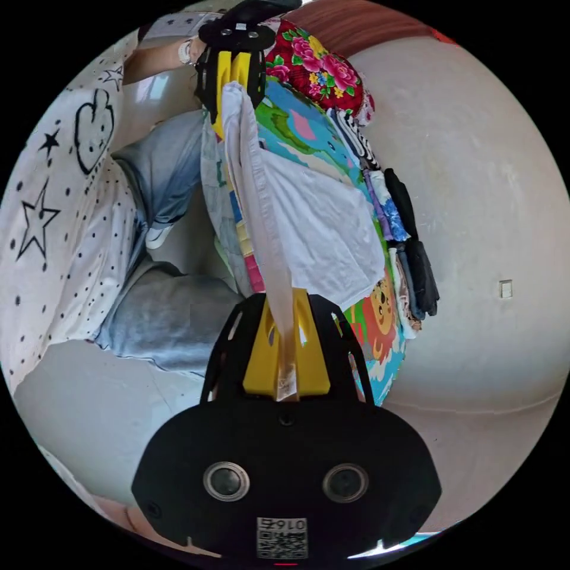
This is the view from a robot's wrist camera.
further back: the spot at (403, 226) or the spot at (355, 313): The spot at (403, 226).
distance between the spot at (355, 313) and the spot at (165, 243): 87 centimetres.
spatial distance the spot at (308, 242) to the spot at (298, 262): 5 centimetres.
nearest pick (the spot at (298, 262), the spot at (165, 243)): The spot at (298, 262).
